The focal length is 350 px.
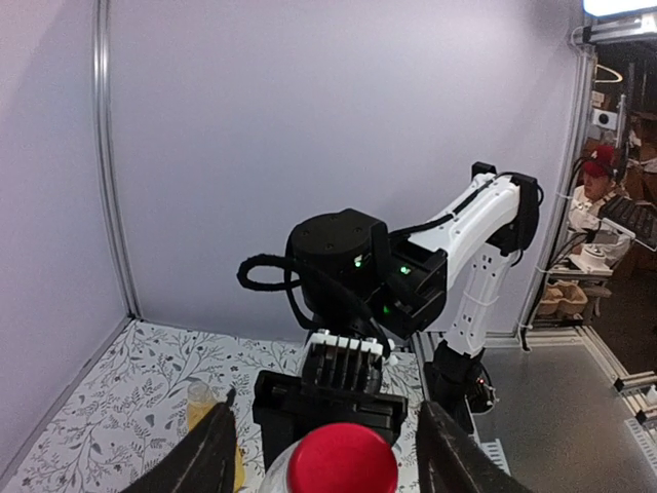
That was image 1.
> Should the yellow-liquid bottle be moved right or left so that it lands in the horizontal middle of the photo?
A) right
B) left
A
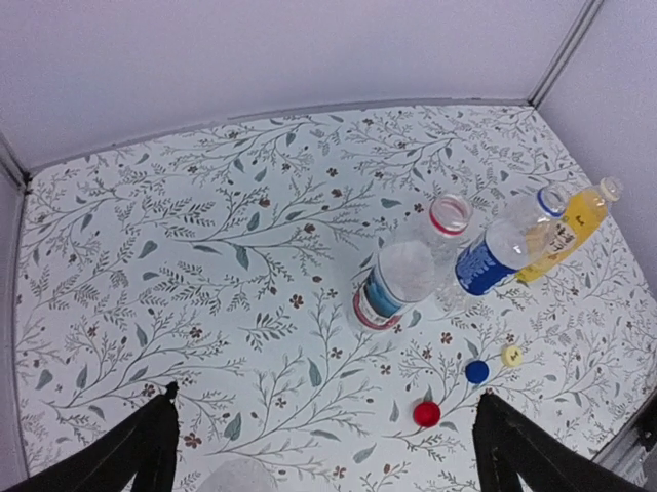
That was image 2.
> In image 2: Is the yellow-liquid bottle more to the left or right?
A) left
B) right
B
